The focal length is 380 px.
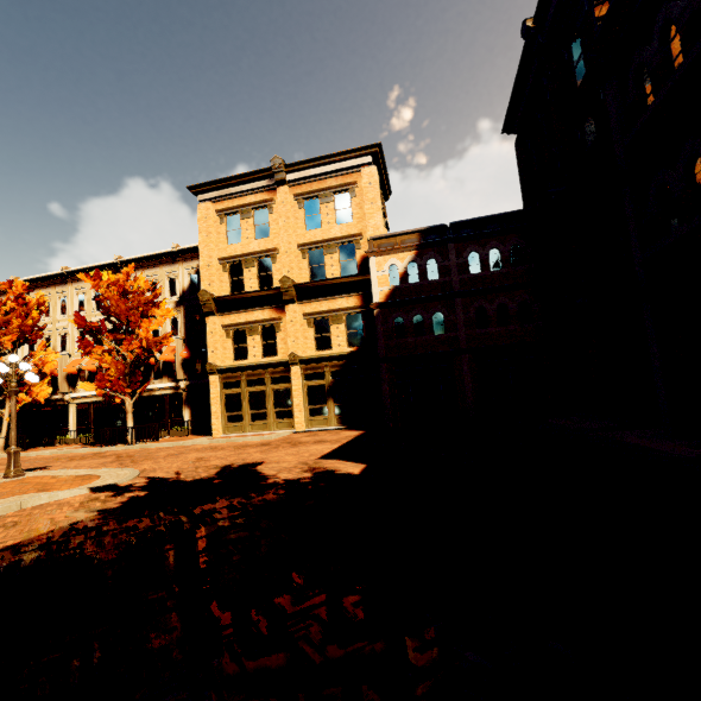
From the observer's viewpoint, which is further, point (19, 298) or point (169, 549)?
point (19, 298)

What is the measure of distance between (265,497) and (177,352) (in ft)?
74.1

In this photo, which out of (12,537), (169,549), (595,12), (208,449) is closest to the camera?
(169,549)

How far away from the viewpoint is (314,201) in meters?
22.1

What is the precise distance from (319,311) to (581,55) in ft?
47.6

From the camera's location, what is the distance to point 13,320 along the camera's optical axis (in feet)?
74.3

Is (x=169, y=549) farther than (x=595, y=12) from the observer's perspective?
No

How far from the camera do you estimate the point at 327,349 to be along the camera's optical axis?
20.9 m

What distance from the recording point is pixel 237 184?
22629 millimetres

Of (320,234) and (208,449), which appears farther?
(320,234)

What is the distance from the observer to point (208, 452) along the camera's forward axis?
14.9m

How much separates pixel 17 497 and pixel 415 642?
928 cm

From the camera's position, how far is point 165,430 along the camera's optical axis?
24.5m

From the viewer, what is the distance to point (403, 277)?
775 inches

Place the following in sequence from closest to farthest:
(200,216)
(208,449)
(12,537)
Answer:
(12,537) < (208,449) < (200,216)

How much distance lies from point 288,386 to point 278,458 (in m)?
9.82

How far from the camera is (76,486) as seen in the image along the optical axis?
30.5ft

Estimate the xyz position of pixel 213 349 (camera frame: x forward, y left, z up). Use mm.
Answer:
(22065, 7980, 62)

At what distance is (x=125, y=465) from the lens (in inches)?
511

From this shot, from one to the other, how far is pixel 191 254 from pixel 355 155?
14.1 meters

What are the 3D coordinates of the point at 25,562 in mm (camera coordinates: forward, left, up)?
(4359, 3818, -2488)

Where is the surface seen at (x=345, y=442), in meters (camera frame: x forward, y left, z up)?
(14.05, 0.18, -3.40)

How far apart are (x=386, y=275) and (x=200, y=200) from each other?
1268cm
